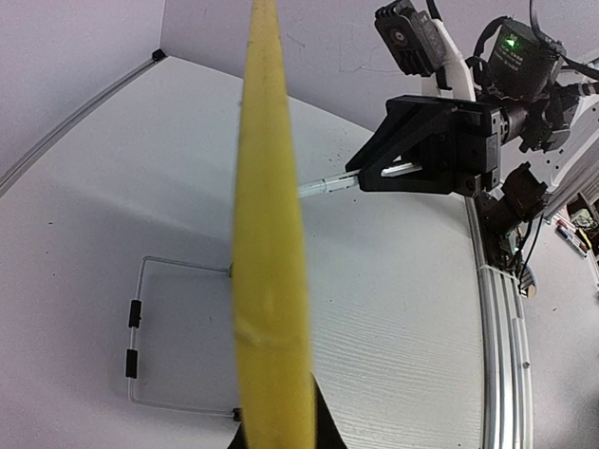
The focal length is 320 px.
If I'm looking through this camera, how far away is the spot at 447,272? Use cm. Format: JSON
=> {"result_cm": 47.1}
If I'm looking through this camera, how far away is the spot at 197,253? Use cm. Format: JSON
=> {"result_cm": 36.3}
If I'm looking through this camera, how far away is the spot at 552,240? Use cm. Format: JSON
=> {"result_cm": 65.4}
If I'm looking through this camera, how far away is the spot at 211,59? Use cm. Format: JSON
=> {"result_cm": 64.7}
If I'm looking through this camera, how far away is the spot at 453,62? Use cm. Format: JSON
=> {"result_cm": 19.7}
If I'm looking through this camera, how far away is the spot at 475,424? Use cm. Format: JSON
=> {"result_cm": 32.4}
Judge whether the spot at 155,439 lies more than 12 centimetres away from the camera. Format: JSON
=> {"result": true}
